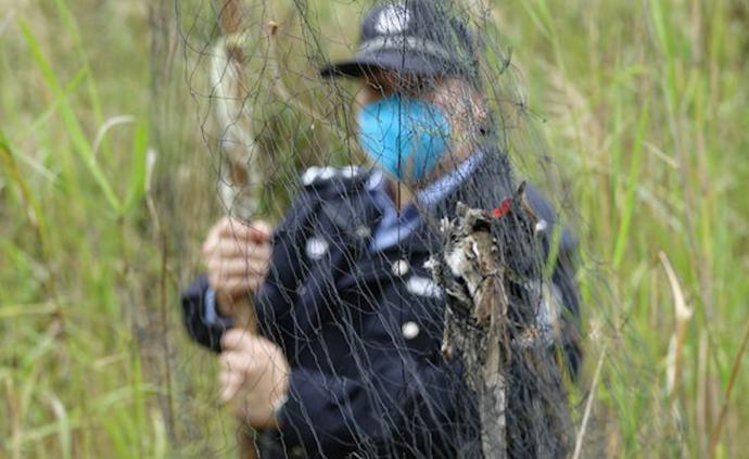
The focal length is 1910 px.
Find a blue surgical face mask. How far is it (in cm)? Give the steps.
Pixel: (404, 136)
Edges: (359, 115), (444, 153)
Span in the image = sqrt((444 - 359)^2 + (153 - 115)^2) = 93 px
Actual span ≈ 13.3 cm
Depth = focal length * actual span / span in the image = 1910 * 13.3 / 93 = 273.2 cm
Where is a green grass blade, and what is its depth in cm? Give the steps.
Pixel: (70, 116)
Edges: (20, 18), (117, 212)
Span in the image = sqrt((117 - 20)^2 + (212 - 18)^2) = 217 px
Actual span ≈ 44.0 cm
Depth = focal length * actual span / span in the image = 1910 * 44.0 / 217 = 387.3 cm
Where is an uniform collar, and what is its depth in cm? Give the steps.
Pixel: (421, 203)
Edges: (369, 247), (483, 156)
Span in the image = sqrt((483 - 369)^2 + (247 - 156)^2) = 146 px
Actual span ≈ 21.9 cm
Depth = focal length * actual span / span in the image = 1910 * 21.9 / 146 = 286.5 cm
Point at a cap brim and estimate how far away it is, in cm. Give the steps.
Pixel: (385, 64)
Edges: (320, 69), (448, 64)
Span in the image = sqrt((448 - 320)^2 + (69 - 64)^2) = 128 px
Actual span ≈ 18.6 cm
Depth = focal length * actual span / span in the image = 1910 * 18.6 / 128 = 277.5 cm
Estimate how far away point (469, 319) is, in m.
2.711
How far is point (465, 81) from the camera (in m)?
2.713
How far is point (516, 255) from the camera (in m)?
2.786
